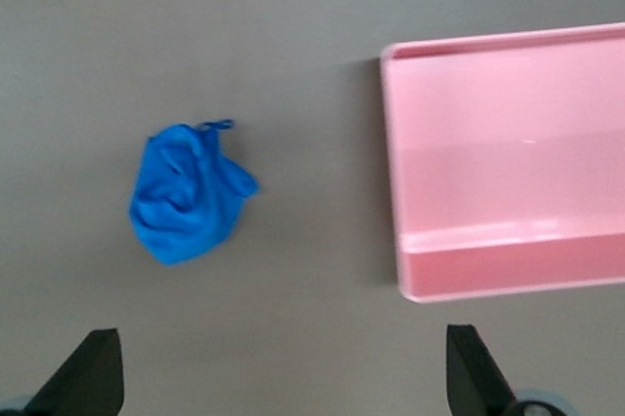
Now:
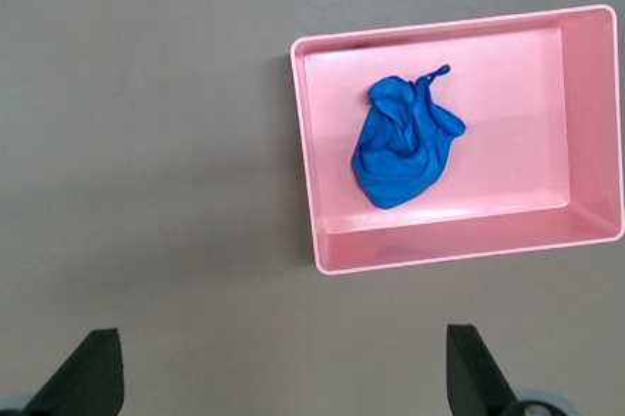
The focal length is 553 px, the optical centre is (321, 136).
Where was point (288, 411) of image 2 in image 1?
out of view
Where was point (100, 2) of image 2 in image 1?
[170, 0]
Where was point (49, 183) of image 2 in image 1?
[111, 192]
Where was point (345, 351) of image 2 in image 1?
[420, 376]
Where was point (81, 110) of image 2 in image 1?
[147, 116]
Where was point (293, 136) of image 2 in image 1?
[373, 147]
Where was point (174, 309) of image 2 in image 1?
[239, 328]
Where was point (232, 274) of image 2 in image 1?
[303, 292]
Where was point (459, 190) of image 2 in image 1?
[549, 208]
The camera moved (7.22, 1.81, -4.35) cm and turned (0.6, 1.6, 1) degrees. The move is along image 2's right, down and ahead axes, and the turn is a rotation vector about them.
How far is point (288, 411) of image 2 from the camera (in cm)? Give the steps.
In image 1: out of view, so can't triangulate
Depth ~ 68.8 cm
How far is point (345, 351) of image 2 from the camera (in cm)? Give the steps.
In image 1: (420, 376)
Lens distortion: small
With the camera's turn undone = (420, 376) rotated by (-0.6, -1.6, -1) degrees = (409, 380)
Disparity in x = 409 - 345 = 64 px
Pixels from centre = 409 - 321 = 88 px
Depth = (focal length * move right - pixels from centre * move ahead) / disparity = (553 * 7.22 - 88 * (-4.35)) / 64 = (3992.66 - (-382.8)) / 64 = 4375.46 / 64 = 68.4 cm
